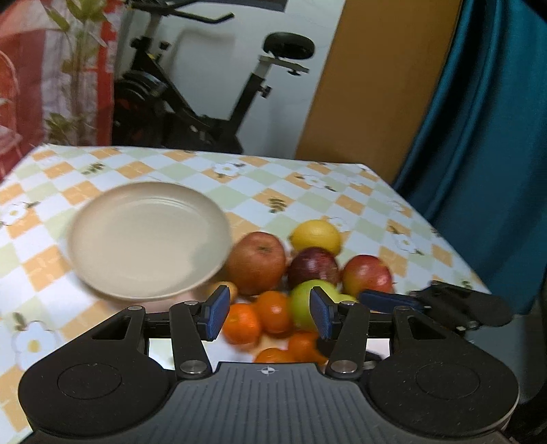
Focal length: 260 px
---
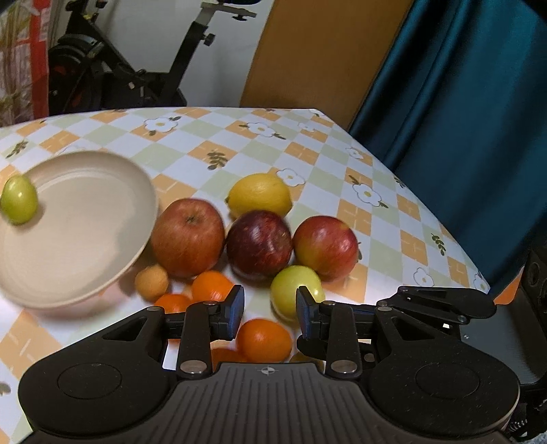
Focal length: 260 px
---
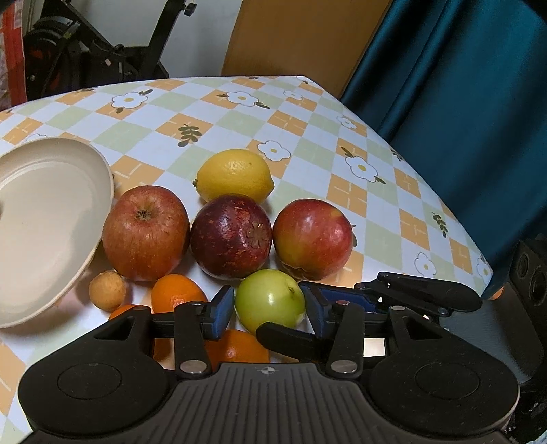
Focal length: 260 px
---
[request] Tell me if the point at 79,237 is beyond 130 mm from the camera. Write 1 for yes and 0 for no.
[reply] 1
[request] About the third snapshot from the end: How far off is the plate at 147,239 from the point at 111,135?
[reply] 1141 mm
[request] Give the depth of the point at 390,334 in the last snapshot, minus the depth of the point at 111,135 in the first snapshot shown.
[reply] -985 mm
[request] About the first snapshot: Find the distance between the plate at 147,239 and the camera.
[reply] 276 mm
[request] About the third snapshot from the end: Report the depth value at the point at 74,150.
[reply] 401 mm
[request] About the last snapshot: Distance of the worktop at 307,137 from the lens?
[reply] 354 mm
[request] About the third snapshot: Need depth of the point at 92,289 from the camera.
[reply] 134 mm
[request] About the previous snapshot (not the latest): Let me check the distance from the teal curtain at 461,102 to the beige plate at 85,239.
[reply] 665 mm
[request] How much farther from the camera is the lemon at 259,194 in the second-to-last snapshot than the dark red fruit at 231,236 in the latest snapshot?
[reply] 81 mm
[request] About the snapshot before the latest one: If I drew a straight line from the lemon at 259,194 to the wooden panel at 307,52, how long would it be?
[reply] 497 mm
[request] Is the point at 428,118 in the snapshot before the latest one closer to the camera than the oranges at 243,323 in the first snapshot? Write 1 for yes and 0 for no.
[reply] 0
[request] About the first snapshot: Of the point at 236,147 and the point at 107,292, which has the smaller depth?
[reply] the point at 107,292
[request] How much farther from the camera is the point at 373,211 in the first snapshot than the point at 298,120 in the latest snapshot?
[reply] 102 mm
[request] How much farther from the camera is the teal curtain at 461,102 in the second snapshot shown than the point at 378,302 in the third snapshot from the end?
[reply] 176 mm
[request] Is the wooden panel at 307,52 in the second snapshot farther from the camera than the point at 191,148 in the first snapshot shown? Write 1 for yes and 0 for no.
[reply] 0
